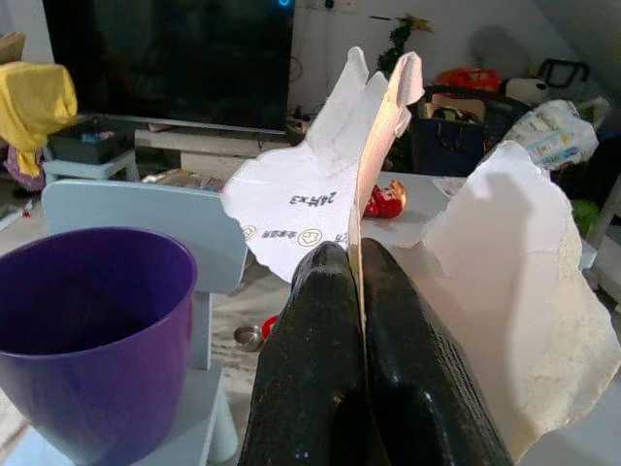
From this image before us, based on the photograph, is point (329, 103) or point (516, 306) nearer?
point (516, 306)

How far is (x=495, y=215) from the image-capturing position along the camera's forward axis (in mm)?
103

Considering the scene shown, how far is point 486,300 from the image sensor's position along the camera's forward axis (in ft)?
0.312

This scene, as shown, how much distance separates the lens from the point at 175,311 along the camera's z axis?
50.3 centimetres

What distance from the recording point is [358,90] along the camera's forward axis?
0.576ft

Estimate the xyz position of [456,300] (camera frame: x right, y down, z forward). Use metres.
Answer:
(0.038, 0.018, 0.100)

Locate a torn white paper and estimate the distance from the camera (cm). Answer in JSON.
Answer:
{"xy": [320, 214], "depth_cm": 13.7}

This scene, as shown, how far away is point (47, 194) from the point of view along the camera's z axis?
0.683 m

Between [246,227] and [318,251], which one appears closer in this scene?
[318,251]

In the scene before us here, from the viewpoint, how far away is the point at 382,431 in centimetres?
6.1

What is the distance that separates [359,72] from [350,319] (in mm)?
144

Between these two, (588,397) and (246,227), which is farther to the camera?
(246,227)

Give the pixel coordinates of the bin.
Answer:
(91, 331)

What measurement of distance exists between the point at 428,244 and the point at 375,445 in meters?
0.070

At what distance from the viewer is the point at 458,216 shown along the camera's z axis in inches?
4.43

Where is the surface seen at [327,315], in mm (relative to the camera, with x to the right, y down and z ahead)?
(3, 14, 64)

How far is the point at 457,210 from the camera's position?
0.115 m

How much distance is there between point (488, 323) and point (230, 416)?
35.03 inches

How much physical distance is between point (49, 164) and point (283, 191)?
175.2cm
